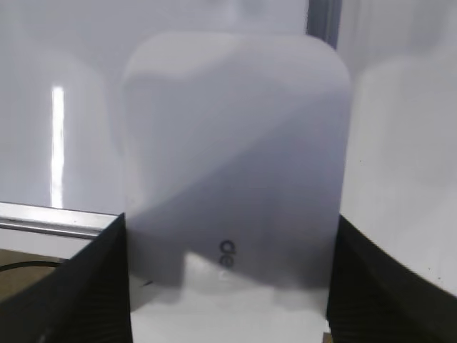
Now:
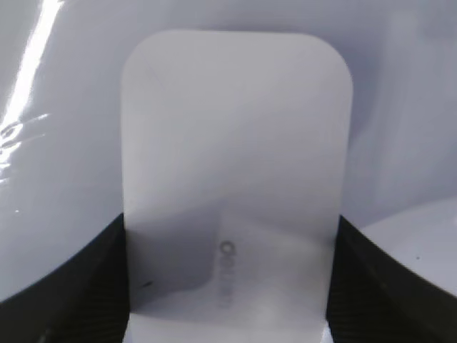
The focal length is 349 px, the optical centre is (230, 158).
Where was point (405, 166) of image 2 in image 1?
out of view
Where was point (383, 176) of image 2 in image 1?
out of view
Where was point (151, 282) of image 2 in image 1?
moved
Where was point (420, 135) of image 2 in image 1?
out of view
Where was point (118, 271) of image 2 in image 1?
on the gripper
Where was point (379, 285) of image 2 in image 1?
on the gripper
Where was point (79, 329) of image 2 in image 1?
on the gripper
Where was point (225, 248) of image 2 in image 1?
moved
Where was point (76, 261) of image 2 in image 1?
on the gripper
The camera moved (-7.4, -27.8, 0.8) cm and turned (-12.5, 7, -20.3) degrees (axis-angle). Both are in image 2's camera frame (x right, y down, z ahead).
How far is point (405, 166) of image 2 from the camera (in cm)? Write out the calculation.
In image 1: out of view, so can't triangulate
Depth by eye ~ 14.7 cm
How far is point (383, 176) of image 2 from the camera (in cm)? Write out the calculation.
In image 1: out of view, so can't triangulate
Depth by eye ~ 14.9 cm
